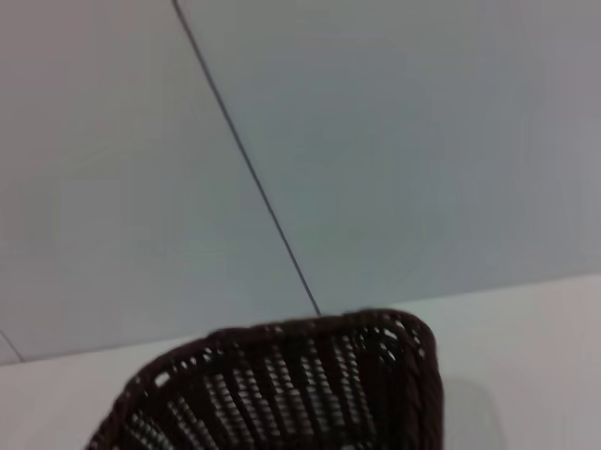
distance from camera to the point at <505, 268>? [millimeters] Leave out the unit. 510
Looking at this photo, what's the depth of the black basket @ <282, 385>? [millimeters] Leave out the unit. 444
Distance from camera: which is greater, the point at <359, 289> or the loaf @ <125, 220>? Not in view
